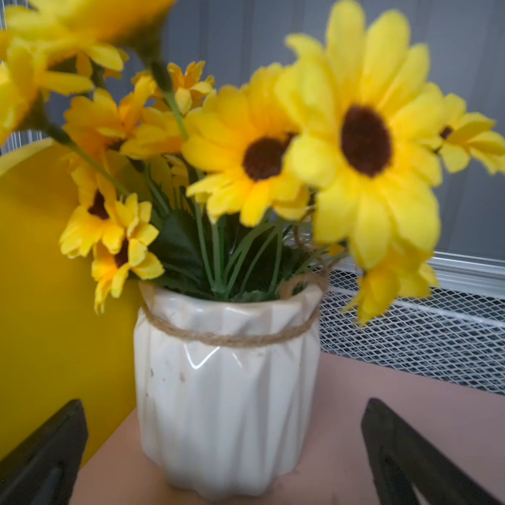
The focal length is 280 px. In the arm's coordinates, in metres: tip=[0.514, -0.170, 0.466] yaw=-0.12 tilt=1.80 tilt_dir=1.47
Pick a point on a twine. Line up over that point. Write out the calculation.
Twine: at (225, 338)
Going straight down, the gripper lands at: (223, 412)
Offset right in the image ≈ -0.001 m
Offset up in the image ≈ 0.007 m
Image right, in the arm's axes = (cos(yaw), sin(yaw)) = (cos(-0.12), sin(-0.12)) = (0.993, -0.120)
Image up, in the arm's axes = (-sin(yaw), cos(yaw)) = (0.120, 0.993)
Move = offset right × image right + offset up × image up = -0.001 × (0.993, -0.120) + 0.007 × (0.120, 0.993) = (0.000, 0.007) m
Goal = tip + move = (0.514, -0.170) + (0.000, 0.007) = (0.514, -0.163) m
Distance to move = √(0.000² + 0.007²) = 0.007 m
Already lined up (within 0.02 m)? 0.007 < 0.02, so yes
